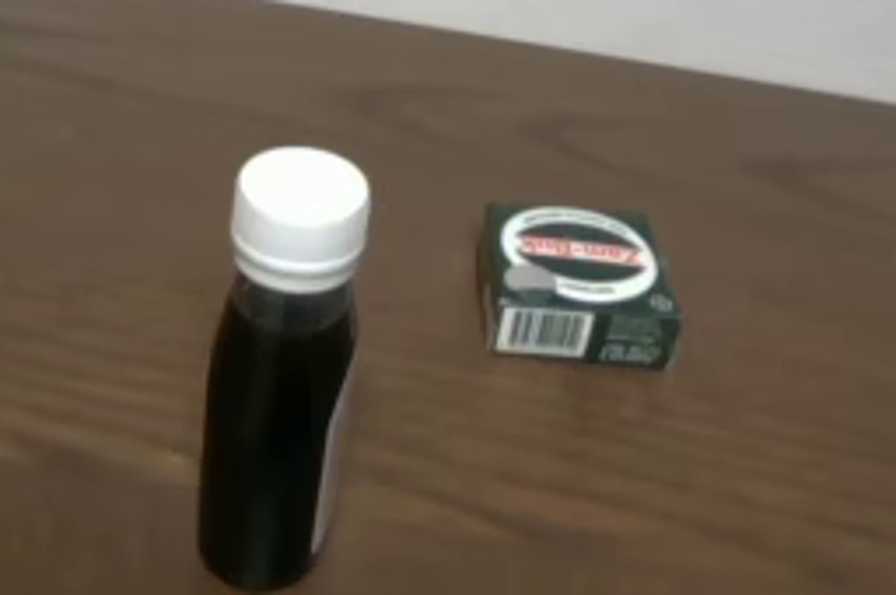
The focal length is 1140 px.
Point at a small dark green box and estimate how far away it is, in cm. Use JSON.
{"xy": [579, 295], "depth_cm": 37.9}
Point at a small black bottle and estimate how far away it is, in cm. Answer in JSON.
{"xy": [281, 362], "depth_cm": 25.8}
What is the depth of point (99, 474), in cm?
31.9
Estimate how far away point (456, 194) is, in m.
0.473
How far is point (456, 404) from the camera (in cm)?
36.5
